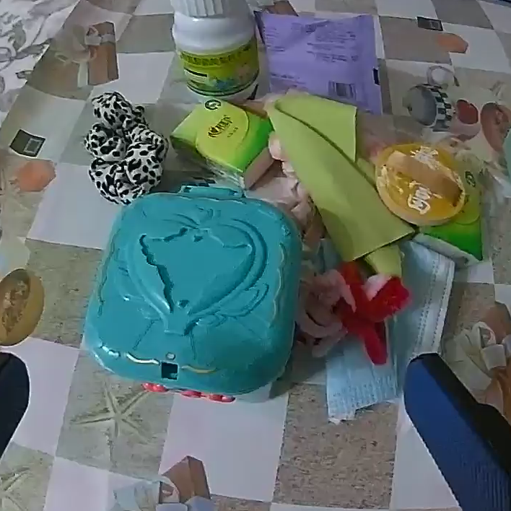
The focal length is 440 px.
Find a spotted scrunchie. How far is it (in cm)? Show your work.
Position in the image: (120, 153)
Edge pixels: (114, 204), (134, 104)
Apparent size = √((134 - 114)² + (204 - 104)²) = 102 px
Actual size ≈ 7.0 cm
Depth = focal length × actual size / apparent size = 440 × 7.0 / 102 = 30.2 cm
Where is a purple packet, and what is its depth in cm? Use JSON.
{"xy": [320, 54], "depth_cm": 25.7}
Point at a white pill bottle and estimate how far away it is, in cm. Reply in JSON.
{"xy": [212, 33], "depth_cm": 27.4}
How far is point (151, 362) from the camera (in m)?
0.157
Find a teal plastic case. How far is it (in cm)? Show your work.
Position in the image: (194, 293)
Edge pixels: (97, 272), (298, 307)
Apparent size = √((298 - 97)² + (307 - 272)²) = 204 px
Actual size ≈ 8.2 cm
Depth = focal length × actual size / apparent size = 440 × 8.2 / 204 = 17.7 cm
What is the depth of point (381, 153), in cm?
23.0
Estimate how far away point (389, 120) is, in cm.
30.8
